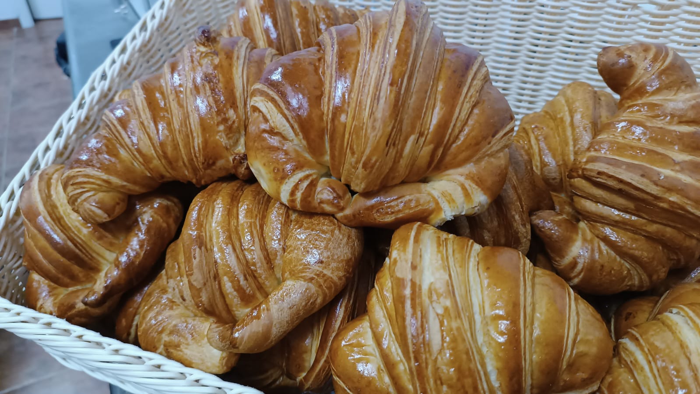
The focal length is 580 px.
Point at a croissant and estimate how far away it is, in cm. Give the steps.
Position in the image: (469, 324)
Endpoints: (345, 326), (607, 334)
Size in the image = sqrt((607 - 345)**2 + (334 - 326)**2) = 262 px
Physical size ~ 13.5 cm
Depth = focal length * physical size / size in the image = 580 * 13.5 / 262 = 29.9 cm
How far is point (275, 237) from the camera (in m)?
0.365
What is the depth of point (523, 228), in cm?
38.9
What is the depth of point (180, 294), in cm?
37.4
